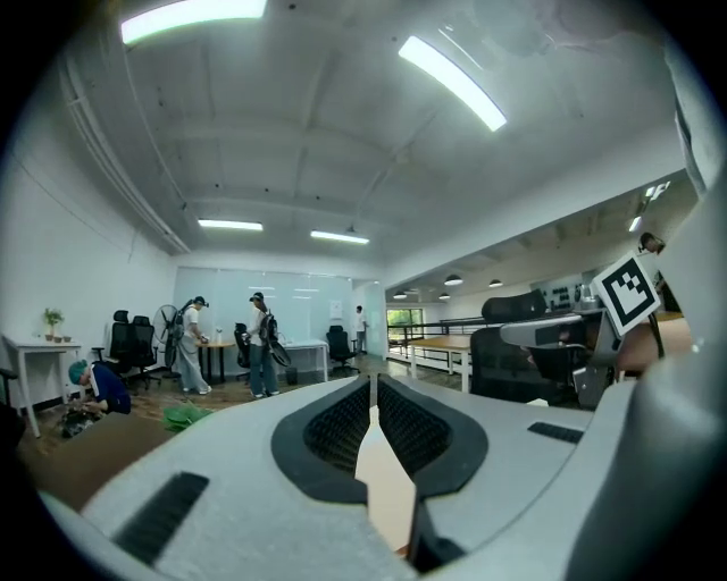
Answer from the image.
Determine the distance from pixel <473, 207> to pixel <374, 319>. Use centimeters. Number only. 377.3
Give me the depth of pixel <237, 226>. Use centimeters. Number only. 250.5
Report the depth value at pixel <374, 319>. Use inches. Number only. 197.8
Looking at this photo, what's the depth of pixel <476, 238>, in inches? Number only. 100.5
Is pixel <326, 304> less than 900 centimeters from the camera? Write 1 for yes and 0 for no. 1
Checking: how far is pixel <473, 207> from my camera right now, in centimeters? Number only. 261.1
